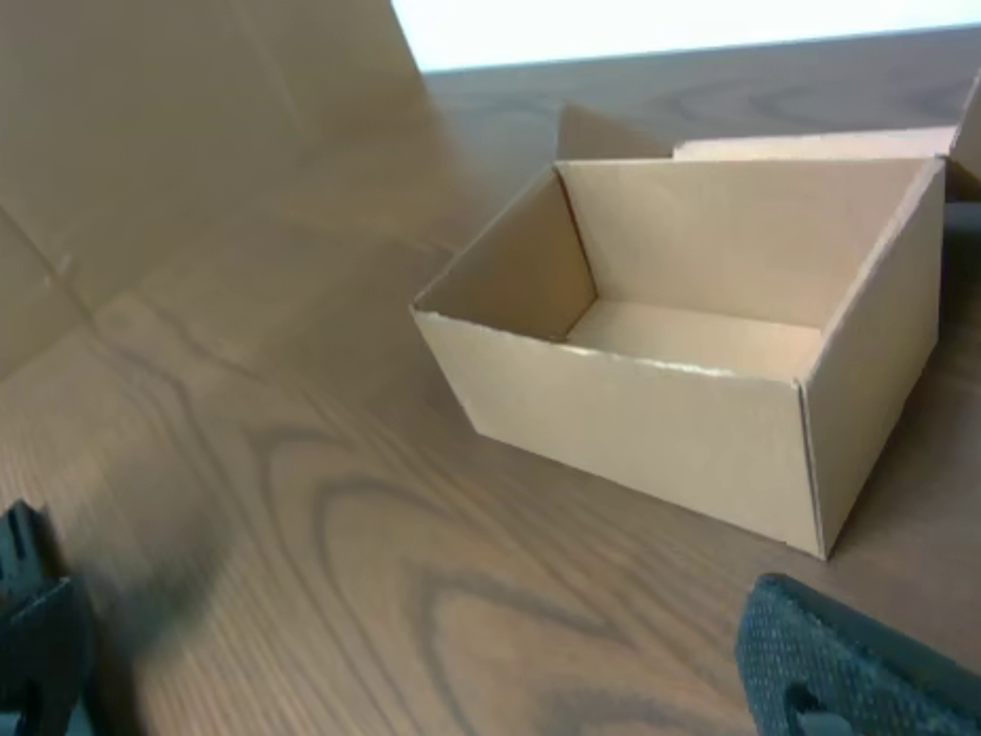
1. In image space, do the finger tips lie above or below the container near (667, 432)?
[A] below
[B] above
[A] below
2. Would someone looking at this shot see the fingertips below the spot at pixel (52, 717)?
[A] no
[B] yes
[A] no
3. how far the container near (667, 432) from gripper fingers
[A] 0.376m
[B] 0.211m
[B] 0.211m
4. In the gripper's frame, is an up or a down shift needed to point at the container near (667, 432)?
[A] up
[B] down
[B] down
